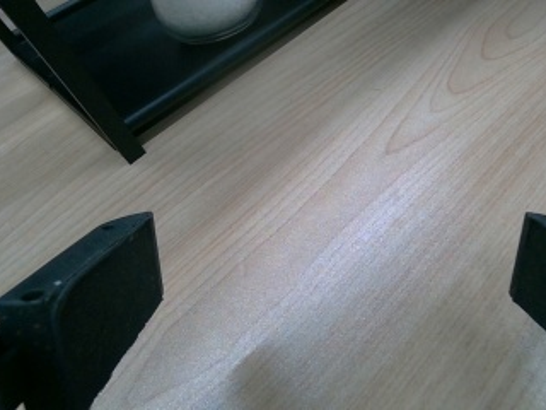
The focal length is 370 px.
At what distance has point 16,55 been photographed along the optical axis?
0.939 ft

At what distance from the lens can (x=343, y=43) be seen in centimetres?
20.8

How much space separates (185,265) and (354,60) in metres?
0.137

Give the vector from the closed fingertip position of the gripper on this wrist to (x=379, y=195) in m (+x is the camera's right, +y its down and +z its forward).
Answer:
(0.024, -0.011, 0.026)

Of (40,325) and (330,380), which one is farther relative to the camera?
(330,380)

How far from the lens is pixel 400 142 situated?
15.2cm

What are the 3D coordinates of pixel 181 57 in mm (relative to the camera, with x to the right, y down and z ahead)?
(-52, -85, 217)

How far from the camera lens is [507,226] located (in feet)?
0.385

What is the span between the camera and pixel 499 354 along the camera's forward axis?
3.81 inches

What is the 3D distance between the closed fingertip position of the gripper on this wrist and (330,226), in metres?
0.024

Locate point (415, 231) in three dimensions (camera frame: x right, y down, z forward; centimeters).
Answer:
(4.9, 0.9, 12.5)

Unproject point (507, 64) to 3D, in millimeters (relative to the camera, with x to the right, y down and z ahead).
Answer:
(109, -66, 165)

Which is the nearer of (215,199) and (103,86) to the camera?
(215,199)

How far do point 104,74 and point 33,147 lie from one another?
5.9cm

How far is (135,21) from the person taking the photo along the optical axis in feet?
0.865

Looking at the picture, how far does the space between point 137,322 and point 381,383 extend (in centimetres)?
6.7

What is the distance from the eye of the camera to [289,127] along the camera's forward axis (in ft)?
0.577

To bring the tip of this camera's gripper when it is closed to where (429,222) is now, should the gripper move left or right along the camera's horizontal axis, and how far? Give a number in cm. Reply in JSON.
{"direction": "right", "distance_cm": 3.8}

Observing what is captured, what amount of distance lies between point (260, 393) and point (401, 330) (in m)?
0.045

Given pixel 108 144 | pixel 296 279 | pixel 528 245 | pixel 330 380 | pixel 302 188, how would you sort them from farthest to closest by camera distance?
1. pixel 108 144
2. pixel 302 188
3. pixel 296 279
4. pixel 330 380
5. pixel 528 245

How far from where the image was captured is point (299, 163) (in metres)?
0.160

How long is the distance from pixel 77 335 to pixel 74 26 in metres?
0.292

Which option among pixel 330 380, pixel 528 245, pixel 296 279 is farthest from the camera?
pixel 296 279

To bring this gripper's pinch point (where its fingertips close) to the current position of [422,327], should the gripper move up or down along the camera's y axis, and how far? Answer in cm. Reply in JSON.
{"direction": "down", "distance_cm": 2.8}

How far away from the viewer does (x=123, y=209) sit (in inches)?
6.68

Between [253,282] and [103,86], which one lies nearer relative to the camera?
[253,282]
